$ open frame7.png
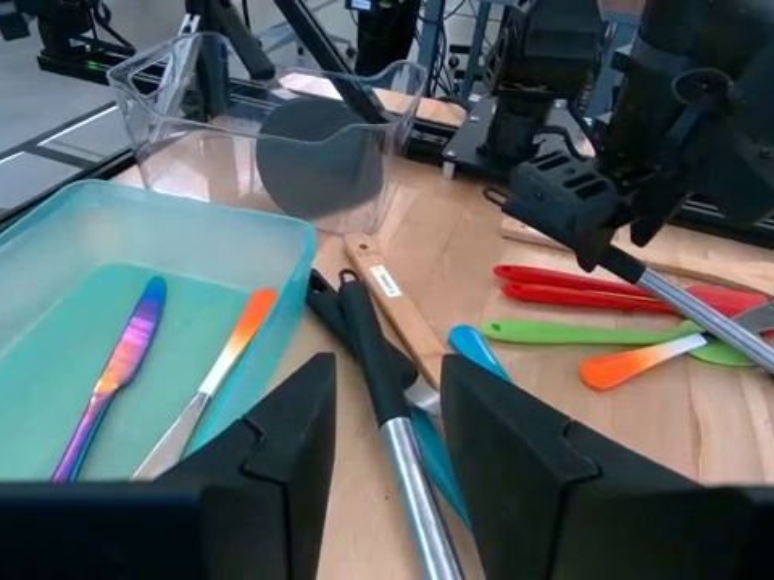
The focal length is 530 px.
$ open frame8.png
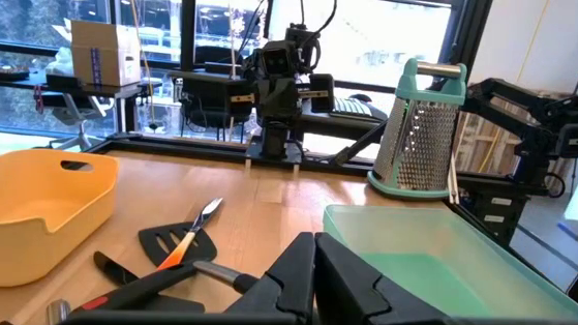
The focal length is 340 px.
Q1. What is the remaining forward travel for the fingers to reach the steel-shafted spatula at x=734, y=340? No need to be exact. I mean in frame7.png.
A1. 0.23 meters.

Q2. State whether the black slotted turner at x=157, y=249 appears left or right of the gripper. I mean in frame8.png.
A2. Left.

